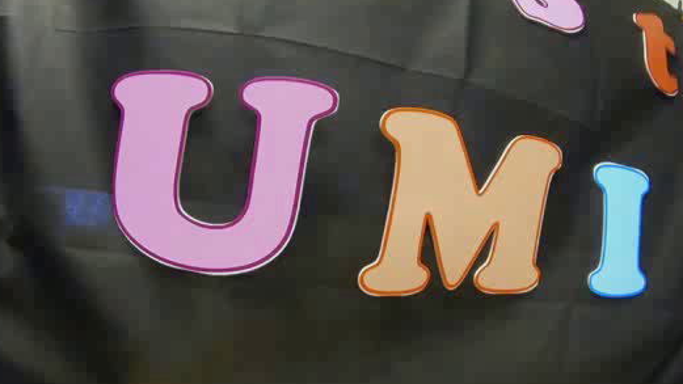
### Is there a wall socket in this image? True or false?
False

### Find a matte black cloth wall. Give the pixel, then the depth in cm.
column 340, row 324, 47.9 cm

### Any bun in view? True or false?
False

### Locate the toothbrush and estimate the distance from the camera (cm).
I don't see any toothbrush in this image.

